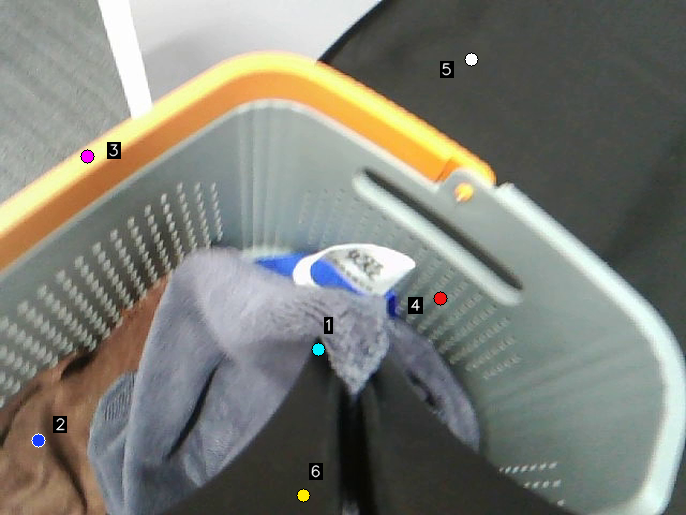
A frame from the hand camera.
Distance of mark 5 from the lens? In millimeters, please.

552

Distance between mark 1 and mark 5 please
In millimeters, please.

509

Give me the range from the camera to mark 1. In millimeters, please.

107

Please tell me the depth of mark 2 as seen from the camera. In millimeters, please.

277

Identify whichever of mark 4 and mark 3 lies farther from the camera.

mark 4

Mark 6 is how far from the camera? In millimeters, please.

62

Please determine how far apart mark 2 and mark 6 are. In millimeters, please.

275

